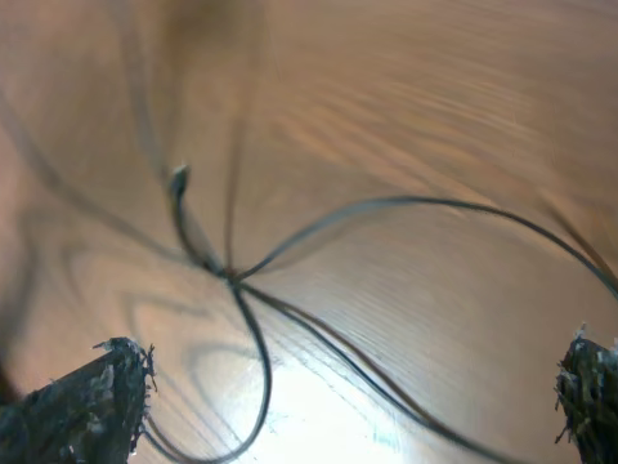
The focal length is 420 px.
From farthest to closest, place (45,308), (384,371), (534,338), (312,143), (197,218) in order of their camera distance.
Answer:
(45,308)
(197,218)
(312,143)
(384,371)
(534,338)

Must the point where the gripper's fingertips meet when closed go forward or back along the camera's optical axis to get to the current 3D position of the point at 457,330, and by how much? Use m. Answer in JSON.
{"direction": "forward", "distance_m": 0.219}

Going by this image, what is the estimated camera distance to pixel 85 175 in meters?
0.51

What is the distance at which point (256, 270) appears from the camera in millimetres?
394

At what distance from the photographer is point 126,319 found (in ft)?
1.45

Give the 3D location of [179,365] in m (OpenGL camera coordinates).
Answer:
(-0.122, -0.126, -0.407)

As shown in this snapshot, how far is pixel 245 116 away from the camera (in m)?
0.43

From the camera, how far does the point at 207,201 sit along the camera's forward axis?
43.0 centimetres

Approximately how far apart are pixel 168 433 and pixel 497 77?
1.420 ft

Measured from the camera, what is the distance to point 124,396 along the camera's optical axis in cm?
9.0

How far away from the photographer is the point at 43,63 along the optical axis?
58.0 cm

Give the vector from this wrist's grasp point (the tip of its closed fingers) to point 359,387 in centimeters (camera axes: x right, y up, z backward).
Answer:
(3.4, -9.1, -24.1)

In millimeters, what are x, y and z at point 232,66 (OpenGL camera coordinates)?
(-81, 177, -452)

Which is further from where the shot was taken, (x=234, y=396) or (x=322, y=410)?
(x=234, y=396)

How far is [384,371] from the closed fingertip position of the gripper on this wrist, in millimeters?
253

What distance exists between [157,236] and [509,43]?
381mm

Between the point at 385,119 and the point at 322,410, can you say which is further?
the point at 385,119

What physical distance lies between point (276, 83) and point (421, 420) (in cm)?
33.7

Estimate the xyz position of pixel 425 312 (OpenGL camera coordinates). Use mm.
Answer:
(93, -64, -326)

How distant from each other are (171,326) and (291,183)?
7.17 inches

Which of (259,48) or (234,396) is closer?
(234,396)

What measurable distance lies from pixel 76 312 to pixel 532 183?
470mm

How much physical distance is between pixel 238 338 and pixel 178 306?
7.6 centimetres

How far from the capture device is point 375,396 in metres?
0.33

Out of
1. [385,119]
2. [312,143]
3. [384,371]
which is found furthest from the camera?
[312,143]

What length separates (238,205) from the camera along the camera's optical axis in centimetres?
41.5

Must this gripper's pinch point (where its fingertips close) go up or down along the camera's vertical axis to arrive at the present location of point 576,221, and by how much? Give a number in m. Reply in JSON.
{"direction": "up", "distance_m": 0.043}
